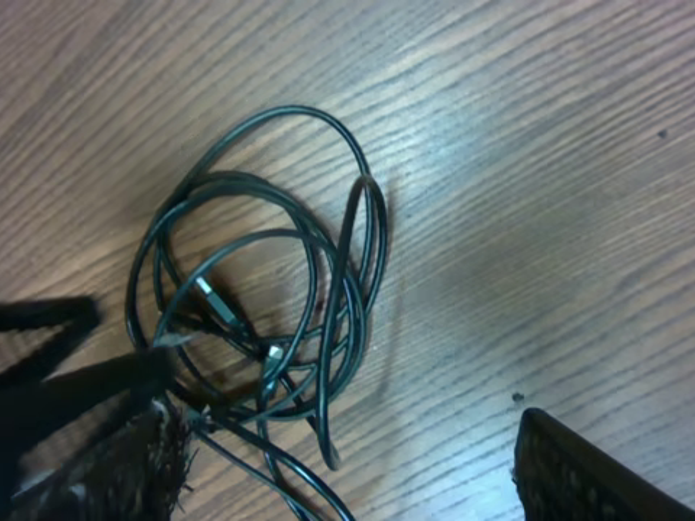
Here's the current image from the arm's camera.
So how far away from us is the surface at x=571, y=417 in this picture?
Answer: Approximately 264 millimeters
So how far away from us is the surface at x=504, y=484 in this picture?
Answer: Approximately 277 millimeters
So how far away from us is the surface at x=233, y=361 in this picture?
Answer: Approximately 302 millimeters
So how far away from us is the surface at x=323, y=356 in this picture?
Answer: Approximately 273 millimeters
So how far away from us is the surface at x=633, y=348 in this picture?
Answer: Approximately 252 millimeters
